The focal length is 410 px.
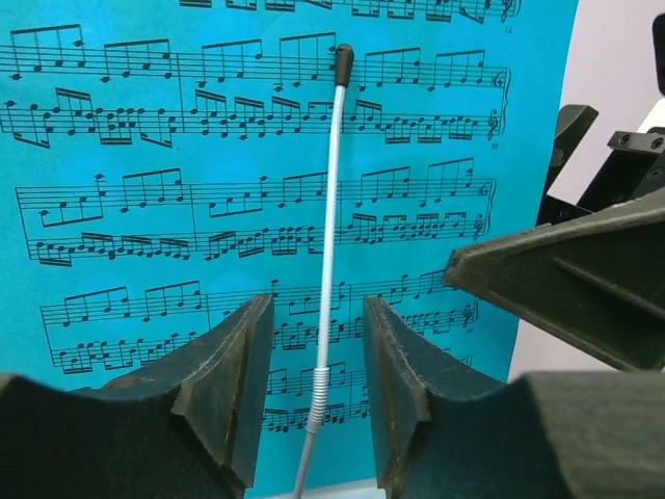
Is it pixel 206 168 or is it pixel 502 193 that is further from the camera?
pixel 502 193

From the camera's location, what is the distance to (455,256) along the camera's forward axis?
147 mm

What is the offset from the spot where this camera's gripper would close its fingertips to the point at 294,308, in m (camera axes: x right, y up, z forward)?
(-0.010, -0.003, 0.015)

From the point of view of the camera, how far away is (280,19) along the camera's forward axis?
0.424 feet

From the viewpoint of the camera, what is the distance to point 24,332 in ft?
0.478

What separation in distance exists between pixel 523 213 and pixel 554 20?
0.072 metres

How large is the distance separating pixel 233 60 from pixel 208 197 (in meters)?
0.046

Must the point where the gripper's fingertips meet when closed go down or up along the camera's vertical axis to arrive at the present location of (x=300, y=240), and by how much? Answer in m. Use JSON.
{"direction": "up", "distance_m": 0.024}

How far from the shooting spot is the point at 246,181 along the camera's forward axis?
144 mm

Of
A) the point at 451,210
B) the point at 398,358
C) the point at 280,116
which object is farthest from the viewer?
the point at 451,210

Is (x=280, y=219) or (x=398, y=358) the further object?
(x=280, y=219)

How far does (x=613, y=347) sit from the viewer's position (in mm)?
149

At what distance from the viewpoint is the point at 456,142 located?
156mm

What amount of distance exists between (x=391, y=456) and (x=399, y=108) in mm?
115

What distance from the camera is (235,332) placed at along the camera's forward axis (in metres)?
0.105

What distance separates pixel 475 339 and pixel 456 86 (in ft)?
0.363

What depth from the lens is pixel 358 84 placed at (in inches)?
5.56

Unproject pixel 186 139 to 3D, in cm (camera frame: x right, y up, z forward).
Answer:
(-5.0, 3.8, 13.6)

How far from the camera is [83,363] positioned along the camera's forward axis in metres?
0.154

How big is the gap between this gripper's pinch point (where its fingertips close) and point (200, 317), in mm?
47

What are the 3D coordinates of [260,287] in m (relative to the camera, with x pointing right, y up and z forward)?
(-0.029, -0.013, 0.158)

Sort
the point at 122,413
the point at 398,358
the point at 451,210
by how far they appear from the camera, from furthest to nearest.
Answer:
the point at 451,210, the point at 398,358, the point at 122,413

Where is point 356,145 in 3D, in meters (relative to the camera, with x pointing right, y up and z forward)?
(0.008, 0.040, 0.148)

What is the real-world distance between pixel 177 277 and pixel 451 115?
0.118 meters

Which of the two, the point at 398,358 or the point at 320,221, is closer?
the point at 398,358

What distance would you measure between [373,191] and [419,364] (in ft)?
0.279

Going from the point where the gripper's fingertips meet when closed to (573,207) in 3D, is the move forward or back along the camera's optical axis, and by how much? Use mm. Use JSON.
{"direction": "forward", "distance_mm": 65}
